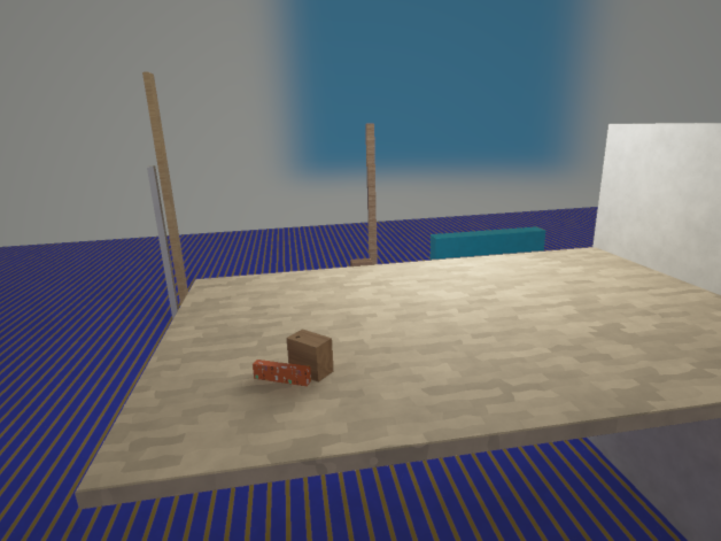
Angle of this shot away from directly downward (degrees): 72 degrees
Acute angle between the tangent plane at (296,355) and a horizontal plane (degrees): 90 degrees
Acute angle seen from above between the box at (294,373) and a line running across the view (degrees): 16 degrees
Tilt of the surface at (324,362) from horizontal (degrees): 90 degrees
